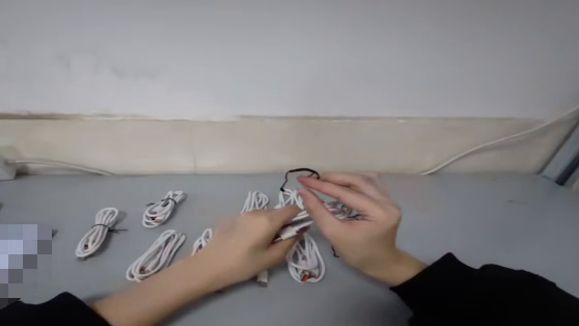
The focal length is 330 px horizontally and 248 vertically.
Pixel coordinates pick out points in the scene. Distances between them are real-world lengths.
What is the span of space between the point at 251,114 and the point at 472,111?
14.44 inches

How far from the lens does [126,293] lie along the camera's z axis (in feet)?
0.74

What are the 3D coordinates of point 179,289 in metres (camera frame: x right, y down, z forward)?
(-0.086, 0.130, 0.235)

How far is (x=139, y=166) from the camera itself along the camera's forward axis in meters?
0.53

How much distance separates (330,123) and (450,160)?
0.822 feet

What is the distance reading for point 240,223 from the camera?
0.911ft

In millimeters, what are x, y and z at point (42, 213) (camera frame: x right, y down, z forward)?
(-342, 91, 411)

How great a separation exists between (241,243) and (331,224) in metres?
0.08

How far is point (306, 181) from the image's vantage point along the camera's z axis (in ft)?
0.91

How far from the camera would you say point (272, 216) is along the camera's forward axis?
0.28m

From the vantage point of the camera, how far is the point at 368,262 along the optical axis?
27.0 cm

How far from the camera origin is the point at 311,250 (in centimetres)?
36.6

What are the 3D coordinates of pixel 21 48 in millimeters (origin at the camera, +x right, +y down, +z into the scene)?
(-367, -208, 439)

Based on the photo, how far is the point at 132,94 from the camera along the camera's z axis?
1.603 ft

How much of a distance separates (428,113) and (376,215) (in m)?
0.39

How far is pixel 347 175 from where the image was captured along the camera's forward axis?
280 millimetres

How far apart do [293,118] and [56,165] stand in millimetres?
410
